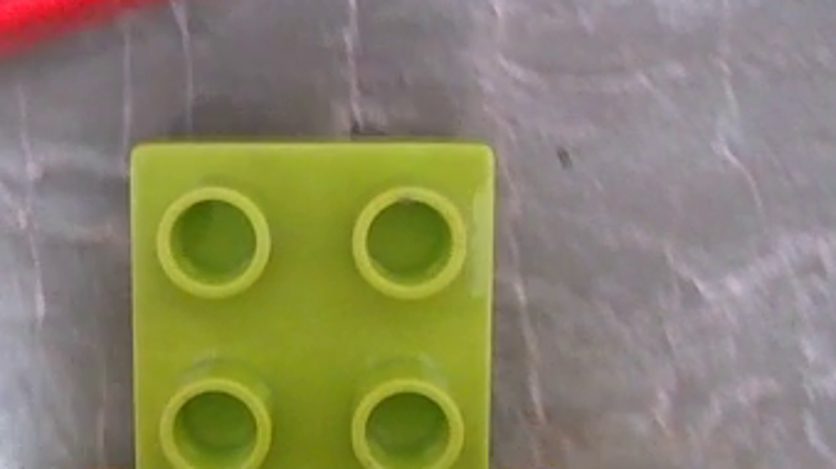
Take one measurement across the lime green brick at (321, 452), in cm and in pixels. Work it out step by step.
Actual size ≈ 3.0 cm
Edges: (136, 452), (487, 452)
Apparent size = 487 - 136 = 351 px
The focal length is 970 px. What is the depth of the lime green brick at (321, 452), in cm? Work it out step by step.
Depth = focal length · actual size / apparent size = 970 · 3.0 / 351 = 8.3 cm
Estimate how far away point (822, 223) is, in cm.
9.6
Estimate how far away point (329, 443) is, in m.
0.083
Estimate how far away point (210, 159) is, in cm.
8.2
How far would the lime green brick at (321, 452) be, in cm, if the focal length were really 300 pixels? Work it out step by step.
Depth = focal length · actual size / apparent size = 300 · 3.0 / 351 = 2.6 cm
